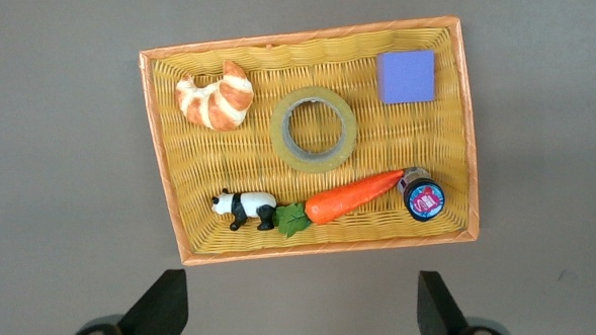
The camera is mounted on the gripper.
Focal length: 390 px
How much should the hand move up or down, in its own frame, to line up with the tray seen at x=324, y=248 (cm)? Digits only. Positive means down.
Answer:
10.0
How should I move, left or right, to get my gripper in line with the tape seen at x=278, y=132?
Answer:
left
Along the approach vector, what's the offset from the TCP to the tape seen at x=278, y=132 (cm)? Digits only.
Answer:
34.0
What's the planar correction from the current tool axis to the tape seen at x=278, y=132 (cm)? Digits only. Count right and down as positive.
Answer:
-5.1, -5.0
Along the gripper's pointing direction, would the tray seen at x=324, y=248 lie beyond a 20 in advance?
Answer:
no
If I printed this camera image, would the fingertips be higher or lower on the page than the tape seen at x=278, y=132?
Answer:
lower
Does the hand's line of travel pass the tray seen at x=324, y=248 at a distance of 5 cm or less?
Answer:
no
